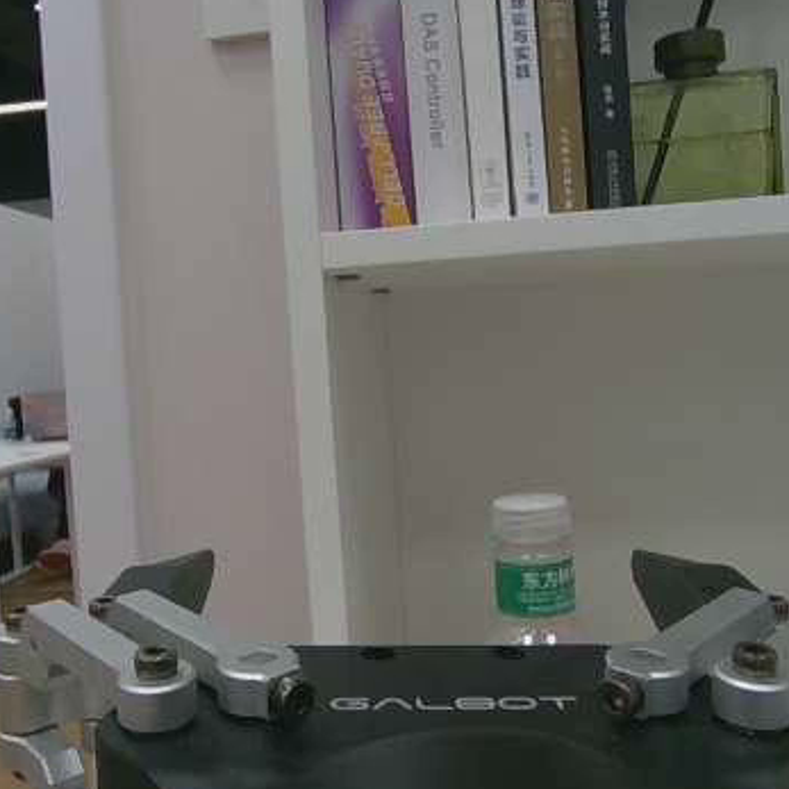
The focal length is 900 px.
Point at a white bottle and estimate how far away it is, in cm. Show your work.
Pixel: (535, 578)
Endpoints: (494, 570), (574, 568)
Span in the image = sqrt((574 - 494)^2 + (570 - 568)^2) = 80 px
Physical span ≈ 4.0 cm
Depth = focal length * physical span / span in the image = 900 * 4.0 / 80 = 45.0 cm
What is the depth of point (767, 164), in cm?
52.1
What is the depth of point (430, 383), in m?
0.672
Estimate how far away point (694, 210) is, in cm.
41.7
